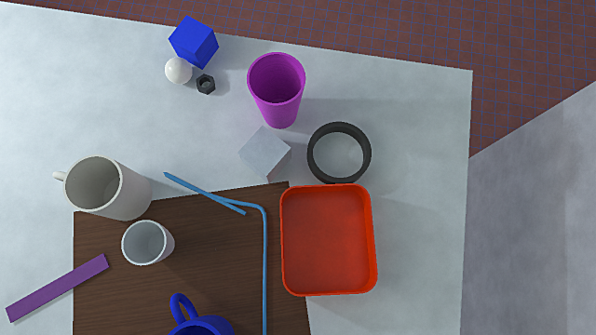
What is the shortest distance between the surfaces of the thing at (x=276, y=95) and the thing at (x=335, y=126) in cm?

4

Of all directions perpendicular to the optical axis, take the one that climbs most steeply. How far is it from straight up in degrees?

75

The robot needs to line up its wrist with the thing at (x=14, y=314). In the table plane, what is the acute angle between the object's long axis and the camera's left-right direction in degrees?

31

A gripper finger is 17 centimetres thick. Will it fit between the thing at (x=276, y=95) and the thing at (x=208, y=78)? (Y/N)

N.

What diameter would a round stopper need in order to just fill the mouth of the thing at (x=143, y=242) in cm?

5

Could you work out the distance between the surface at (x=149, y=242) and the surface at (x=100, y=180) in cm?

11

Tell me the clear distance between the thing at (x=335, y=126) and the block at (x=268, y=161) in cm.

2

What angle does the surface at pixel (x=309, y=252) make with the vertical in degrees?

90

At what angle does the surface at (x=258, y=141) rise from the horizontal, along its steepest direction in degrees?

0

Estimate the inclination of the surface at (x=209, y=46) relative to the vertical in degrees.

0

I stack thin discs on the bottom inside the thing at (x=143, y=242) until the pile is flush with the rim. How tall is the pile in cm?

6

